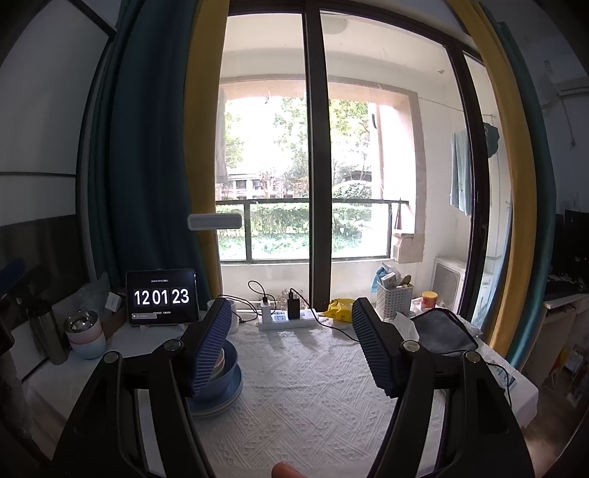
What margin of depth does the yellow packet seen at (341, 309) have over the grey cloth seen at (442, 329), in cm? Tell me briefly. Around 16.6 cm, I think.
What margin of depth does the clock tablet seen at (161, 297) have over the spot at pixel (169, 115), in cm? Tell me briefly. Around 8.8 cm, I think.
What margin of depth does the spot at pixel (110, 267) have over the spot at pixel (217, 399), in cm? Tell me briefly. Around 31.8 cm, I think.
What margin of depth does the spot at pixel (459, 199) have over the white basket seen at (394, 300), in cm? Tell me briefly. Around 92.0 cm, I think.
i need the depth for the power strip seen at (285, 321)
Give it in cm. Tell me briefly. Looks like 65.3 cm.
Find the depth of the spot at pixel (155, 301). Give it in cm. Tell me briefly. Approximately 61.0 cm.
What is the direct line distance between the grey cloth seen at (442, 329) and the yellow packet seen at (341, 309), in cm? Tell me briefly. approx 30.6 cm
